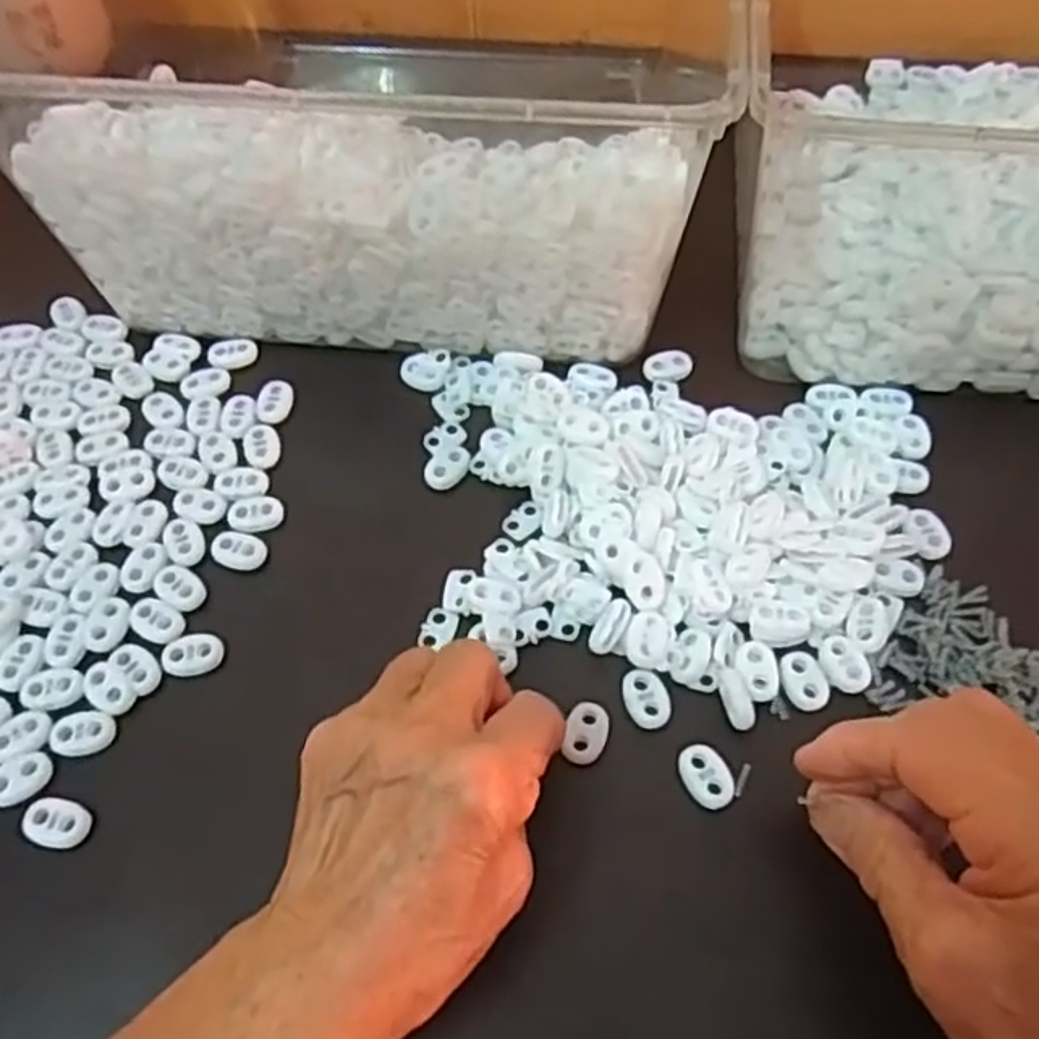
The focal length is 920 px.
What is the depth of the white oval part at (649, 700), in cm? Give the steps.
Opposite edges: (645, 670), (645, 730)
Real span ≈ 2.2 cm
Span in the image = 730 - 670 = 60 px
Distance from the camera = focal length * real span / span in the image = 920 * 2.2 / 60 = 33.7 cm
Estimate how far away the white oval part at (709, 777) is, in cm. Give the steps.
Opposite edges: (686, 747), (726, 807)
Real span ≈ 2.5 cm
Span in the image = sqrt((726 - 686)^2 + (807 - 747)^2) = 72 px
Distance from the camera = focal length * real span / span in the image = 920 * 2.5 / 72 = 31.9 cm
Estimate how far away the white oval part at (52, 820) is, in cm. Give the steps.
Opposite edges: (21, 823), (93, 823)
Real span ≈ 2.5 cm
Span in the image = 93 - 21 = 72 px
Distance from the camera = focal length * real span / span in the image = 920 * 2.5 / 72 = 31.9 cm
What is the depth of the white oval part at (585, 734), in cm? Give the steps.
Opposite edges: (585, 701), (585, 766)
Real span ≈ 2.3 cm
Span in the image = 766 - 701 = 65 px
Distance from the camera = focal length * real span / span in the image = 920 * 2.3 / 65 = 32.6 cm
